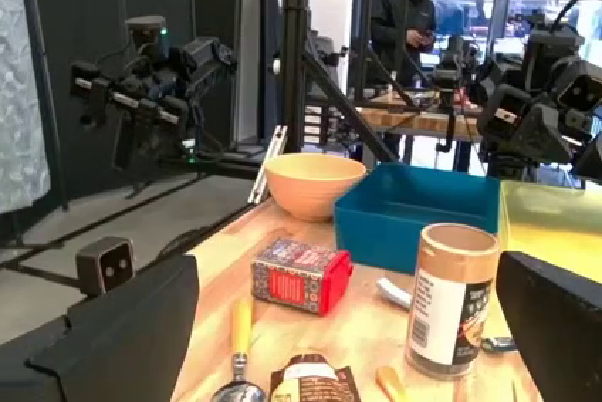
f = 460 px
[request] Is the part of the blue bin at (408, 198) lost if only the right half of the frame is kept?
[reply] no
[request] Would turning the camera left reduce the error in centring the blue bin at (408, 198)?
[reply] no
